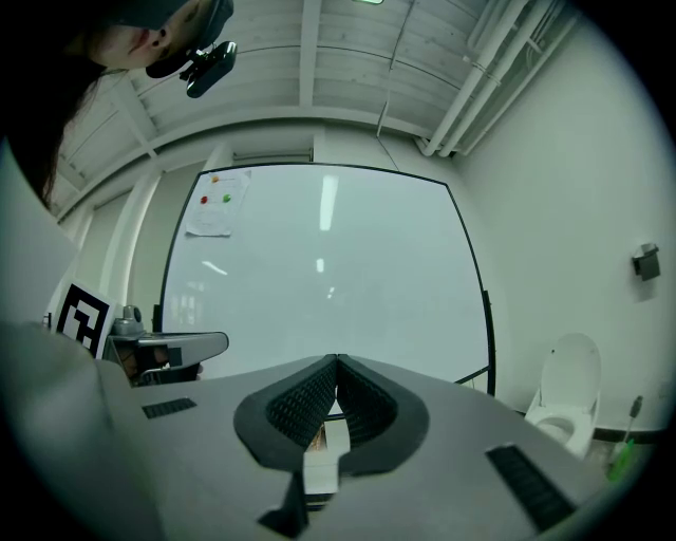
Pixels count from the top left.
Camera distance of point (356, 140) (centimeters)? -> 119.7 centimeters from the camera.
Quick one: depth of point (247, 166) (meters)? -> Roughly 0.536 meters.
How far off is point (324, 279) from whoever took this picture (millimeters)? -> Looks like 454 millimeters.
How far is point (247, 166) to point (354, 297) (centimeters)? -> Approximately 67.2 centimeters.
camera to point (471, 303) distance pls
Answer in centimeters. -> Roughly 51.2 centimeters from the viewpoint.
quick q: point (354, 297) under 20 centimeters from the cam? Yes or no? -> no
